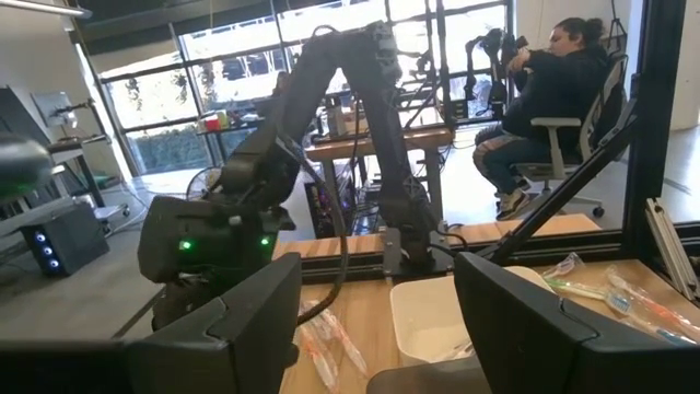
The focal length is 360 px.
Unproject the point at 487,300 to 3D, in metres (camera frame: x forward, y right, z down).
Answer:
(0.086, 0.033, 0.024)

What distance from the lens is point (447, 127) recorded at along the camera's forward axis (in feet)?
6.414

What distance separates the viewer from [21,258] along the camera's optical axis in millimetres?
3218

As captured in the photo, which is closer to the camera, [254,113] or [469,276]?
[469,276]

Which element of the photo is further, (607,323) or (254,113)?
(254,113)

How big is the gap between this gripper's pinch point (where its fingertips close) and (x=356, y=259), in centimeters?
61.9

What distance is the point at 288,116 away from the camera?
1.322ft

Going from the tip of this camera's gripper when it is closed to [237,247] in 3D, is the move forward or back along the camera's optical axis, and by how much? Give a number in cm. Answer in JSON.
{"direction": "forward", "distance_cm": 23.9}

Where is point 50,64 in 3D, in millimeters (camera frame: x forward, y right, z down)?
(4005, -3445, -1560)

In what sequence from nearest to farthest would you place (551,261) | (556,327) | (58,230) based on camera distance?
(556,327)
(551,261)
(58,230)

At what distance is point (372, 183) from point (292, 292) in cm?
293.7

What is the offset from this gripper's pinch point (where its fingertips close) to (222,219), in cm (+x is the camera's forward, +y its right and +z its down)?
(23.0, -13.5, -0.1)

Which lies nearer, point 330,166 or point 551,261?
point 551,261

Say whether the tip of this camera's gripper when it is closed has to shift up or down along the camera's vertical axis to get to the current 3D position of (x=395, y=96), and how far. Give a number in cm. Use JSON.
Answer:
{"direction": "up", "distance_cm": 17.3}

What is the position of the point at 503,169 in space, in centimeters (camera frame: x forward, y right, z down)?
(234.6, 100.7, -20.9)

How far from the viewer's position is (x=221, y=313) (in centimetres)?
6.6

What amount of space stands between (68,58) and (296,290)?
219.73 inches

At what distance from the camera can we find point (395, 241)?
73.6cm

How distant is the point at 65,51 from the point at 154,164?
1598 mm

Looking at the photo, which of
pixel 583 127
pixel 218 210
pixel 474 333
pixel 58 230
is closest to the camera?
pixel 474 333

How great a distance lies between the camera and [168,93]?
4485 millimetres

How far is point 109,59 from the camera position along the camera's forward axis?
4.445m

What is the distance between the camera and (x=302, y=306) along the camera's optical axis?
625 mm

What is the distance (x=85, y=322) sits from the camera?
2.307m

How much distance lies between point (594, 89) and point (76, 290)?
3801 millimetres

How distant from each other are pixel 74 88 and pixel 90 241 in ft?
7.185

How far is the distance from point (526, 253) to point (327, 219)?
2035 mm
